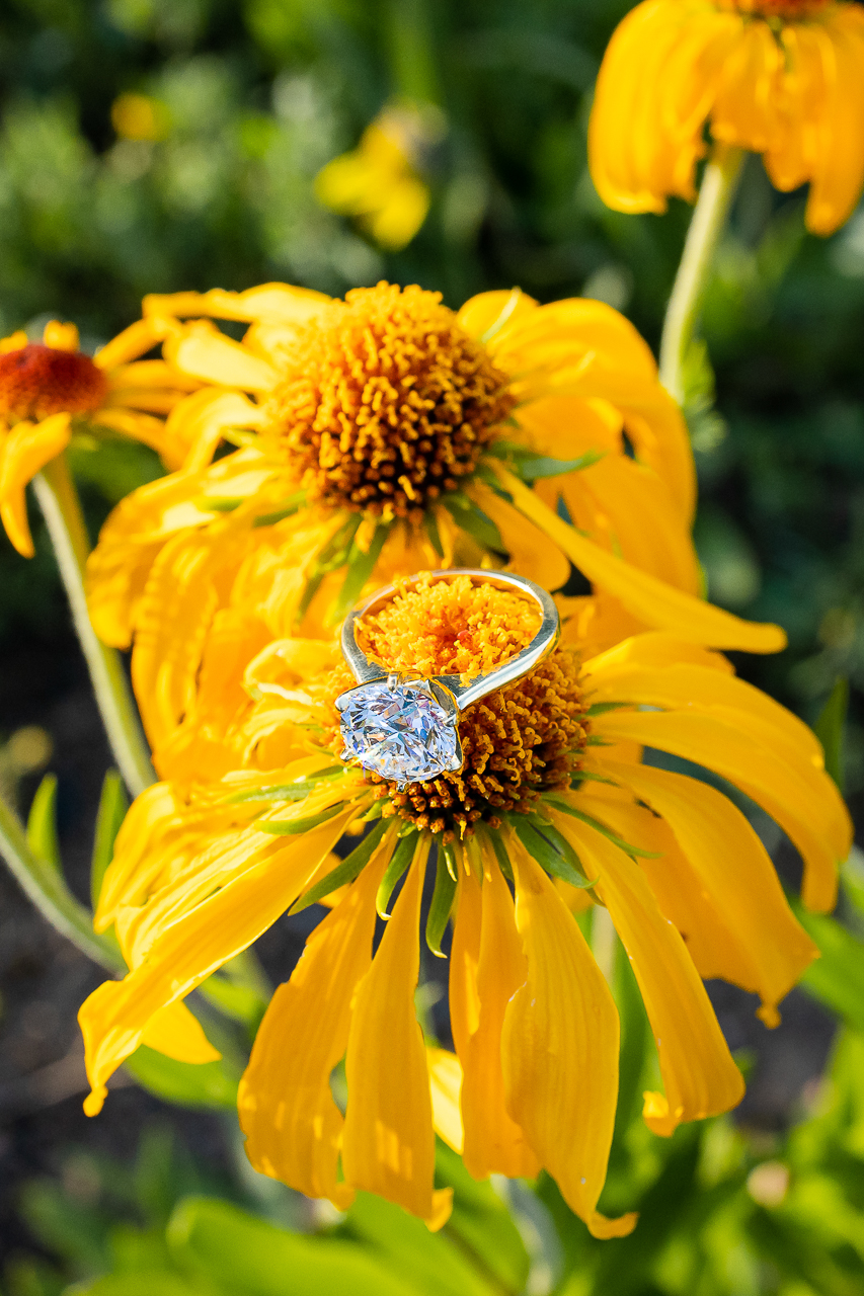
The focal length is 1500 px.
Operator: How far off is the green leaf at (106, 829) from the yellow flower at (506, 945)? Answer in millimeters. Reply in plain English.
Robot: The direct distance between the yellow flower at (506, 945) and the green leaf at (106, 829) works out to 56 mm.
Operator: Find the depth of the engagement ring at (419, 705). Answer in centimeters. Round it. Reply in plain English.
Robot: The engagement ring at (419, 705) appears at a camera distance of 14 cm.
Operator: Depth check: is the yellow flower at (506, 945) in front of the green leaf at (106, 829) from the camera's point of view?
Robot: yes
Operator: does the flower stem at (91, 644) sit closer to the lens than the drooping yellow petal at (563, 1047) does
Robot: no
